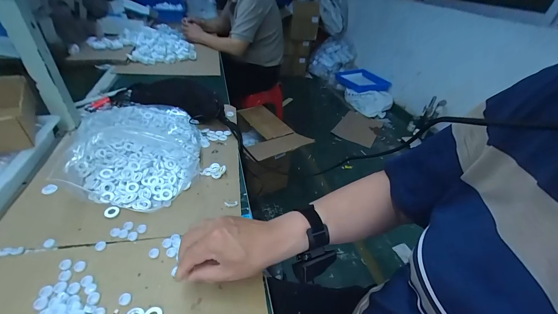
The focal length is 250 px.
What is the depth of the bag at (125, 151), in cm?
55.9
